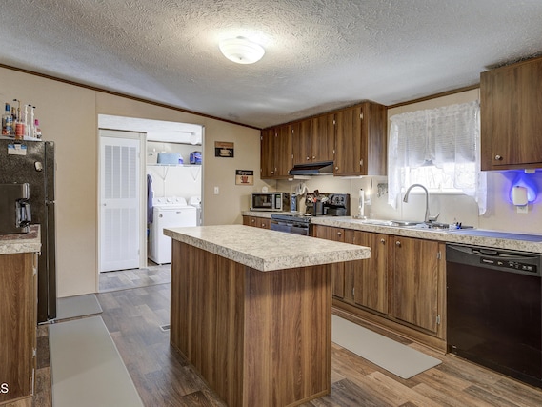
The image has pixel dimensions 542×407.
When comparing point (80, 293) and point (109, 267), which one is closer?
point (80, 293)

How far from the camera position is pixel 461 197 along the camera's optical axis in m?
3.28

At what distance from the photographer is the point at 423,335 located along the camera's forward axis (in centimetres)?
288

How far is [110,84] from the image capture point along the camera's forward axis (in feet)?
13.1

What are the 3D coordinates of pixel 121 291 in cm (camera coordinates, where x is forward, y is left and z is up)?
(423, 188, -110)

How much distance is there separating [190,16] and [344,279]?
2801mm

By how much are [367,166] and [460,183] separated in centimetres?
92

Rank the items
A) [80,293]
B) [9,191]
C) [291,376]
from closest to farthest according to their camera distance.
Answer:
[291,376] → [9,191] → [80,293]

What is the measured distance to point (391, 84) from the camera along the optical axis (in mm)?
3287

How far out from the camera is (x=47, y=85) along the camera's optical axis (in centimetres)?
389

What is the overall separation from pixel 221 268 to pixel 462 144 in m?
2.56

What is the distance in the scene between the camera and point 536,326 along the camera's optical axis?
2213 millimetres

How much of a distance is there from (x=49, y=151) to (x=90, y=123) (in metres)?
1.14

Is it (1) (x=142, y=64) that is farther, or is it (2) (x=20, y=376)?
(1) (x=142, y=64)

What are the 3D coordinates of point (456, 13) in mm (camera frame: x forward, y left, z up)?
(2067, -1110, 1134)

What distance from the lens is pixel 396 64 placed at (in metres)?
2.85

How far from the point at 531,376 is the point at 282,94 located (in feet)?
10.7

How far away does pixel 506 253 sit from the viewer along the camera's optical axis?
7.67 feet

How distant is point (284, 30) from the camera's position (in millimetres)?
2407

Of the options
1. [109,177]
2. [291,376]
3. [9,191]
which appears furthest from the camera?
[109,177]

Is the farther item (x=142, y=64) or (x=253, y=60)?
(x=142, y=64)

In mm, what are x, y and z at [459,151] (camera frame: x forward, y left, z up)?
(3229, -1760, 489)

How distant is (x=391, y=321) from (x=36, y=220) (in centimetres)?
341
